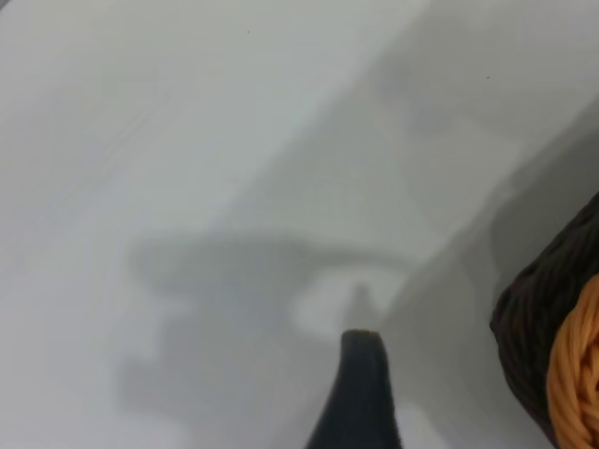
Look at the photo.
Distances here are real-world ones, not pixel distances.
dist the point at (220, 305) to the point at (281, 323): 35 mm
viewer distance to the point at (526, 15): 390 mm
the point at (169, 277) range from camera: 366 mm
